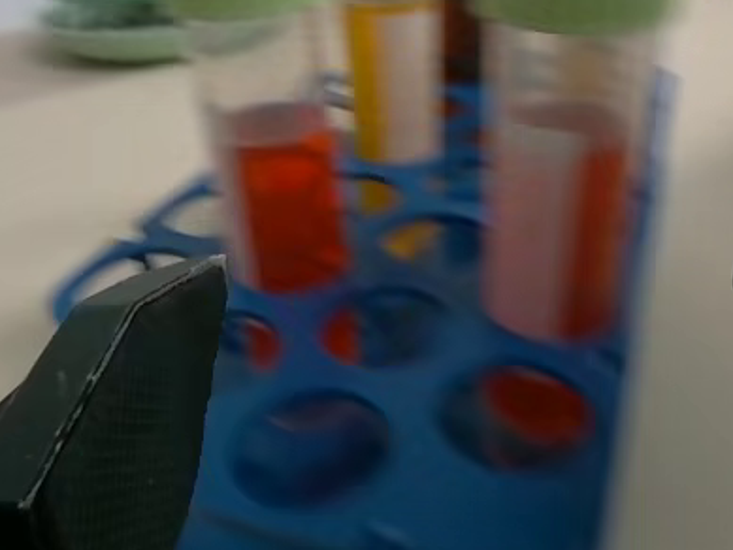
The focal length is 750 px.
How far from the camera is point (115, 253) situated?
0.632 feet

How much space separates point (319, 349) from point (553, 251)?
52 mm

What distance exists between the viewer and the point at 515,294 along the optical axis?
0.503 feet

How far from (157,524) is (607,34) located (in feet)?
0.329

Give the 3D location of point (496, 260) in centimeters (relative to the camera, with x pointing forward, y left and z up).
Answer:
(15.5, -2.7, 0.3)

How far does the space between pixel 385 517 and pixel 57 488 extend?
69 mm

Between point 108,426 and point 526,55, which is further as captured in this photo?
point 526,55

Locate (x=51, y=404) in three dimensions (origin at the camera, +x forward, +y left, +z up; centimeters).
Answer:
(6.7, 2.7, -1.1)

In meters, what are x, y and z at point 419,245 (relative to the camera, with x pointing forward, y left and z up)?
(0.190, -0.013, 0.008)

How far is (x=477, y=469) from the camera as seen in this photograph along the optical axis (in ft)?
0.418

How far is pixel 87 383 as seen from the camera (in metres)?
0.068

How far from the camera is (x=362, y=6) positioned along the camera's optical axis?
202 mm

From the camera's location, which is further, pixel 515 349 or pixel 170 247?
pixel 170 247

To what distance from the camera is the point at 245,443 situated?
13.9cm

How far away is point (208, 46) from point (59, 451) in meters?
0.100

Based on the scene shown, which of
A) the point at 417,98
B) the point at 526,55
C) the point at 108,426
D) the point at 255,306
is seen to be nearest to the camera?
the point at 108,426

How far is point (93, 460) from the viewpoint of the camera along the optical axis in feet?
0.220

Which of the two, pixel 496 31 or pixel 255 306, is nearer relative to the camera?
pixel 496 31

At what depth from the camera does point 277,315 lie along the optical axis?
166 millimetres

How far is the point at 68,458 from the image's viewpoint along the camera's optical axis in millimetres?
64

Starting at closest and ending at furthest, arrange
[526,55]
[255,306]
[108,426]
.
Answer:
[108,426], [526,55], [255,306]

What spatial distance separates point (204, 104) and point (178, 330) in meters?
0.081

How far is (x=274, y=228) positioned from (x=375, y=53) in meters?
0.073
